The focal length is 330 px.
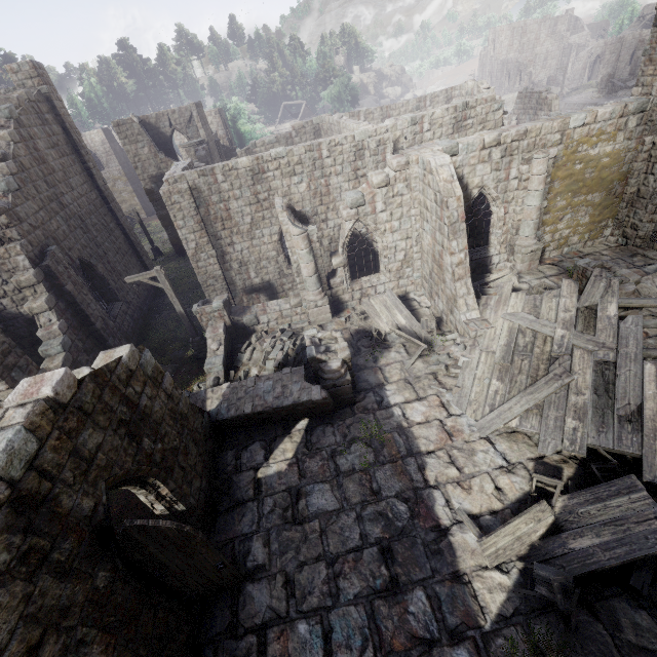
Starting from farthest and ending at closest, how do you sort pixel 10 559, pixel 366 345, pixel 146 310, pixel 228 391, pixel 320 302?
1. pixel 146 310
2. pixel 320 302
3. pixel 366 345
4. pixel 228 391
5. pixel 10 559

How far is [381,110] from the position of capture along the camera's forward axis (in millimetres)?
23375

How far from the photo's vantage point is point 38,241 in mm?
13164

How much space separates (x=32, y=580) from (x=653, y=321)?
14.1m

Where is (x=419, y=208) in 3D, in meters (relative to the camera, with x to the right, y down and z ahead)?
(3.72, -4.90, 13.46)

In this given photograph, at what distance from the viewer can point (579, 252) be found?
52.6 feet

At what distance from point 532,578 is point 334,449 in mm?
5373

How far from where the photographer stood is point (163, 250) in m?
33.4

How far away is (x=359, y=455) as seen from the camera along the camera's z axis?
31.8ft

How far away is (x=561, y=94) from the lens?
54.7 metres

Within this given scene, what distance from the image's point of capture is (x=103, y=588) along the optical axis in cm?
506

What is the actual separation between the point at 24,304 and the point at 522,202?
2141 cm

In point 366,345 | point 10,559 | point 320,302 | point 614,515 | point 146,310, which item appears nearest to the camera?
point 10,559

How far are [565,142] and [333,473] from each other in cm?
1535

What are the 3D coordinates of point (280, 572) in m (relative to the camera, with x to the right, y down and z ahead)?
(-1.12, 5.73, 7.73)

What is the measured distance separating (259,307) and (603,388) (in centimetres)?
1293

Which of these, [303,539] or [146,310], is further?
[146,310]

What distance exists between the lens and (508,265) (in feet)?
51.7

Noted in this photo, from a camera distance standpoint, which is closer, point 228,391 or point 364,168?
point 228,391

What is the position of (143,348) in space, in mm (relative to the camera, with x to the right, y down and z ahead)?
(-4466, 483, 7918)

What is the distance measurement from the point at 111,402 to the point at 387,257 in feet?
38.6

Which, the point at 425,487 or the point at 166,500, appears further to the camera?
the point at 425,487

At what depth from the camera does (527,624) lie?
6270 millimetres
